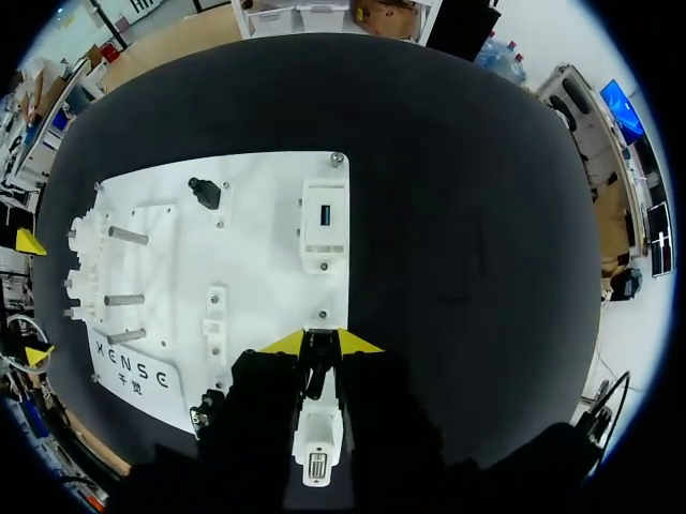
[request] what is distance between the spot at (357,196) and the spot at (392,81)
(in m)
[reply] 0.145
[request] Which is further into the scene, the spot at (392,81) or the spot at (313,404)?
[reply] spot at (392,81)
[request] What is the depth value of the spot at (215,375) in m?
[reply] 0.138
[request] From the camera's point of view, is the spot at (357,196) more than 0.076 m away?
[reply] Yes.
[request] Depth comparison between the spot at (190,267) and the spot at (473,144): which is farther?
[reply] spot at (473,144)
